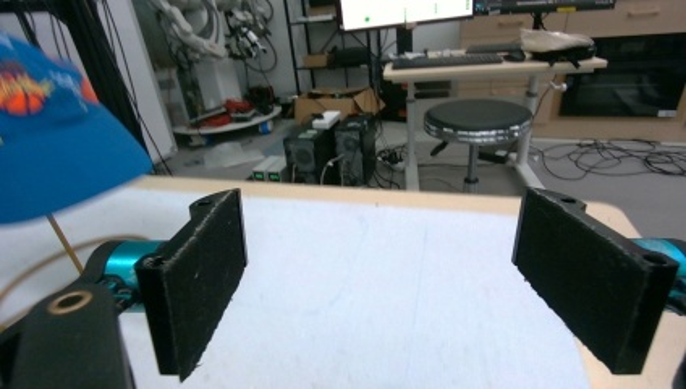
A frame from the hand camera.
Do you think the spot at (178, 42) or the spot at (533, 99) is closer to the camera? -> the spot at (533, 99)
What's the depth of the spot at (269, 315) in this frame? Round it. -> 0.3 metres
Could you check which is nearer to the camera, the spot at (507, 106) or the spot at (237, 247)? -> the spot at (237, 247)
